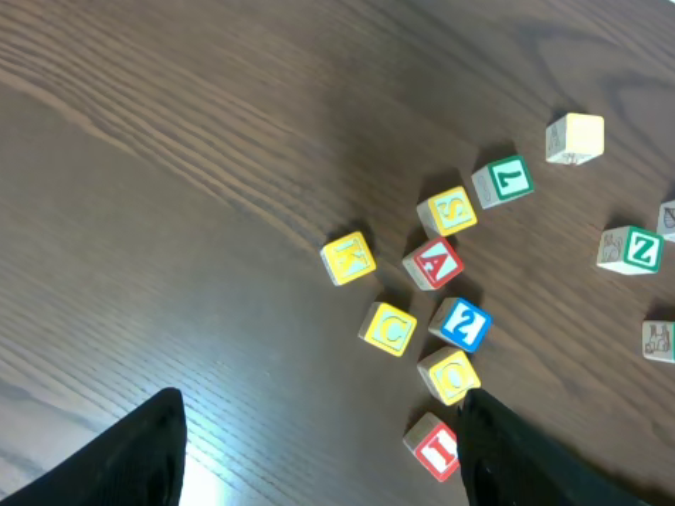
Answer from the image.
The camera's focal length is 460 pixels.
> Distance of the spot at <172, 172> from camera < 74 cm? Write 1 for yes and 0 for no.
1
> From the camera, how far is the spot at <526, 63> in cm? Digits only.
39.5
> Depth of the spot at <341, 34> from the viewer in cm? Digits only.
37.8
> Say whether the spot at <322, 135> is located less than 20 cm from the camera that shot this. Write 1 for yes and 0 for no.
0
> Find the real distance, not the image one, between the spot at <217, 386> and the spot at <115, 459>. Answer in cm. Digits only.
28.9
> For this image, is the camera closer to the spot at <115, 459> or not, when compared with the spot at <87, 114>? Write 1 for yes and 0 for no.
1
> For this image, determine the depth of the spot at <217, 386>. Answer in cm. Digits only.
33.9
